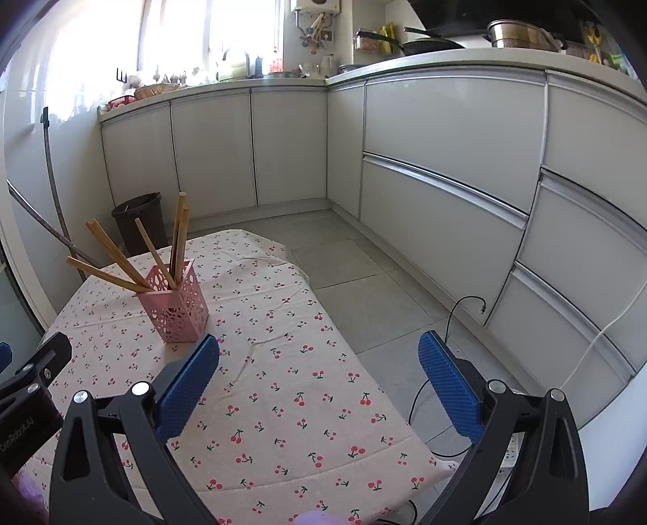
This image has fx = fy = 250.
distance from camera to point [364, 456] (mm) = 198
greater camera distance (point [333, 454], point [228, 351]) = point [228, 351]
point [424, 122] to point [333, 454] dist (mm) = 793
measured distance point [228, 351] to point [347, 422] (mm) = 185
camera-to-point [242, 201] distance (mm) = 1260
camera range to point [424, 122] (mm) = 598
